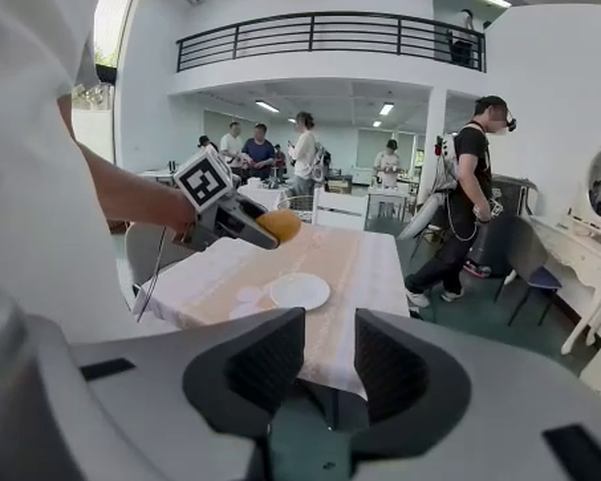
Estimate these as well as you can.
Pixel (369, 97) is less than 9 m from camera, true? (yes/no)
Yes
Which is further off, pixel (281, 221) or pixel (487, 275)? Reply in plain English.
Of pixel (281, 221) and pixel (487, 275), the camera is farther from pixel (487, 275).
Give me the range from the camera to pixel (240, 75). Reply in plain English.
Relative to the camera, pixel (240, 75) sits at a depth of 2.95 m.
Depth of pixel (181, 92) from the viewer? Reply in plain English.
Relative to the camera, pixel (181, 92) sits at a depth of 3.42 m.
